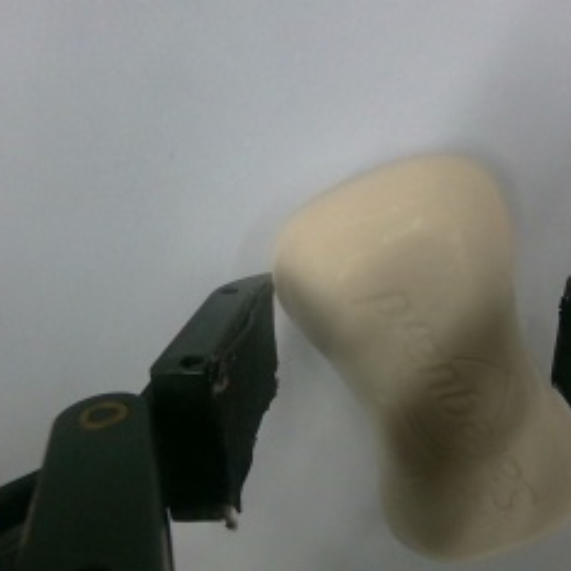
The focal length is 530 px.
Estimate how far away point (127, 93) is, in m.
0.119
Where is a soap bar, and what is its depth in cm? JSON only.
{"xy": [394, 256], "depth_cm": 10.0}
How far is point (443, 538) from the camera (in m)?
0.115
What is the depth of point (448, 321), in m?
0.101
